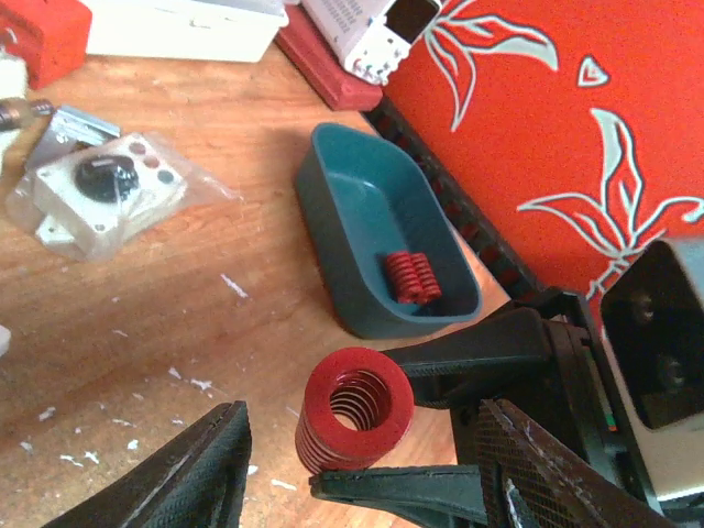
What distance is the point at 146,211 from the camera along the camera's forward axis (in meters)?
0.310

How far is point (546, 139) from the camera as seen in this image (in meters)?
0.616

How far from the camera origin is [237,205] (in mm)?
411

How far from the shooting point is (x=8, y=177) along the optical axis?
0.968 ft

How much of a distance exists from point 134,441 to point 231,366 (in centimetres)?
8.1

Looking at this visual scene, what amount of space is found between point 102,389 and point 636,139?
645 millimetres

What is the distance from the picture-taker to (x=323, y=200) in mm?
412

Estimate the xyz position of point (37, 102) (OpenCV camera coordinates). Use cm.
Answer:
(-24.0, -12.4, 31.7)

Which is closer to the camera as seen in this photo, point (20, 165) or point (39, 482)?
point (39, 482)

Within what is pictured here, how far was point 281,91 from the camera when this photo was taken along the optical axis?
570 millimetres

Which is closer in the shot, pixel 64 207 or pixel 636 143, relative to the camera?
pixel 64 207

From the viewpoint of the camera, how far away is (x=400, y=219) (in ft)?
1.784

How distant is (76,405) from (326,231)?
24.0cm

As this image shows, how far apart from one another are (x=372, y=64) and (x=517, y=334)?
0.568 m

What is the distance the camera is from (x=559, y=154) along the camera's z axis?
0.613 metres

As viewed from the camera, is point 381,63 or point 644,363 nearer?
point 644,363

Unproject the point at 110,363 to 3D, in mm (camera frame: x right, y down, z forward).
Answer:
(-159, 60, 271)
